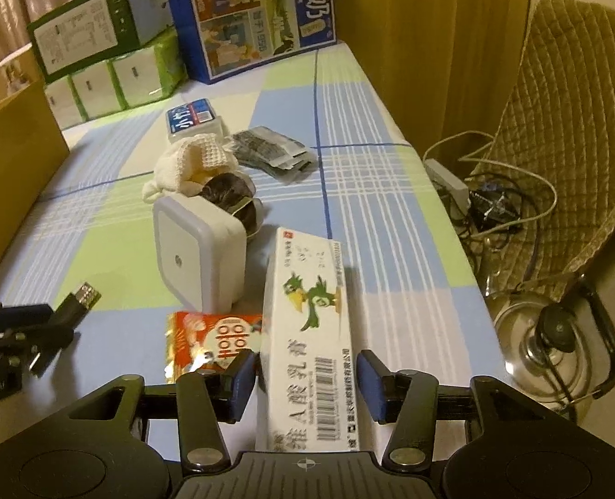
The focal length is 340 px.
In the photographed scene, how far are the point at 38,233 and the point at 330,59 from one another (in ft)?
1.672

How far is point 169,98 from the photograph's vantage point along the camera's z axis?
483mm

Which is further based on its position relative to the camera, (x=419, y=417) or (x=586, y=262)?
(x=586, y=262)

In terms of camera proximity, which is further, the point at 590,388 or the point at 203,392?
the point at 590,388

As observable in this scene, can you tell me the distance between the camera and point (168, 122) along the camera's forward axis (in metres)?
0.344

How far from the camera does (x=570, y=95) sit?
456 mm

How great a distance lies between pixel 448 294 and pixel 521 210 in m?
0.622

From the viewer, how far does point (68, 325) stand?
198mm

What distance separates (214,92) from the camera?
18.40 inches

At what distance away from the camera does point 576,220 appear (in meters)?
0.483

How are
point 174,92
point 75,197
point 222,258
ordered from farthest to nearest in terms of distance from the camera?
point 174,92 > point 75,197 > point 222,258

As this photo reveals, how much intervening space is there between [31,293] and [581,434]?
1.168 ft

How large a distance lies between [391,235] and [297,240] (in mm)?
94

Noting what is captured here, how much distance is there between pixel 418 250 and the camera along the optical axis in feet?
0.748

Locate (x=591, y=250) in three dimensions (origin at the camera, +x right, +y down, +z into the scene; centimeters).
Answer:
(48.5, -0.9, 44.4)

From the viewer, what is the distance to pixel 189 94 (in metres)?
0.479

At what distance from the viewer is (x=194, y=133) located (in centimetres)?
32.9

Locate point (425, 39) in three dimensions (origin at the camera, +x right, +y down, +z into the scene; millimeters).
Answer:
(260, -472, 635)

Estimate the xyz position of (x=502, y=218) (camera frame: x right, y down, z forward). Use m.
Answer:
(0.424, -0.073, 0.668)

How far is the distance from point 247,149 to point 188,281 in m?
0.160

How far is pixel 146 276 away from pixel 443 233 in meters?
0.218

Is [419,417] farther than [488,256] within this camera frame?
No

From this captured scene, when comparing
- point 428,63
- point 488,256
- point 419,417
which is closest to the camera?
point 419,417
